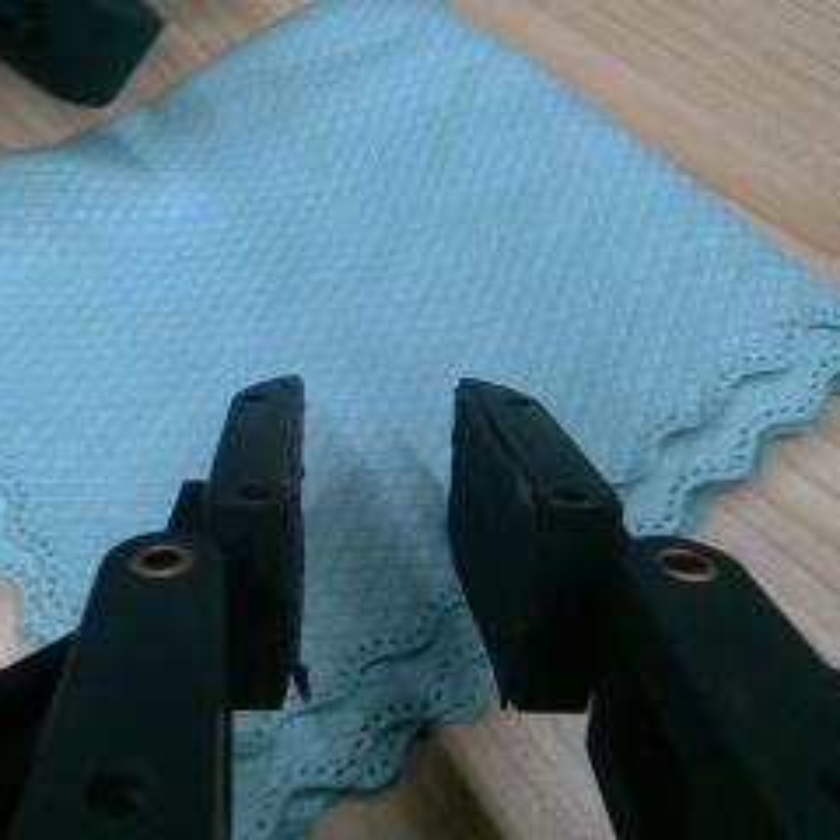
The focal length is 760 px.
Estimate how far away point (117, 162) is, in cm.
14.9
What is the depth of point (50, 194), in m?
0.14
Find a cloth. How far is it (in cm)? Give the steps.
Position in the image: (348, 299)
Edge pixels: (13, 583), (580, 99)
Apparent span = sqrt((580 - 13)^2 + (583 - 99)^2) = 745 px
True span ≈ 13.4 cm
Distance from the camera = focal length * true span / apparent span = 760 * 13.4 / 745 = 13.7 cm
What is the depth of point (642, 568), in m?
0.07
